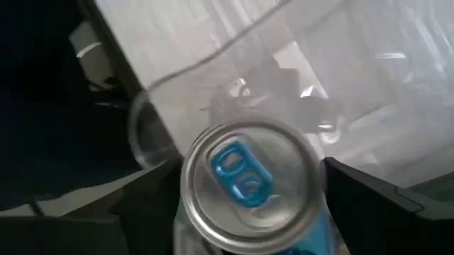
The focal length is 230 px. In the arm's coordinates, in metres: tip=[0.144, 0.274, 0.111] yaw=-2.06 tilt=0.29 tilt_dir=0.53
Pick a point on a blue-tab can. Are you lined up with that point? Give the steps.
Blue-tab can: pixel (252, 194)
Where the gripper would land: (252, 166)
Error right in the picture ≈ 0.003 m
Error up in the picture ≈ -0.006 m
Picture right, in the arm's axes = (cos(yaw), sin(yaw)) = (cos(-2.06), sin(-2.06)) = (-0.470, -0.883)
Picture up, in the arm's axes = (-sin(yaw), cos(yaw)) = (0.883, -0.470)
Move = error right × picture right + error up × picture up = 0.003 × (-0.470, -0.883) + (-0.006) × (0.883, -0.470) = (-0.007, 0.000) m
New position = tip + move = (0.144, 0.274) + (-0.007, 0.000) = (0.137, 0.274) m
Distance to move = √((-0.007)² + 0.000²) = 0.007 m
Lined up (within 0.02 m)? 0.007 < 0.02, so yes
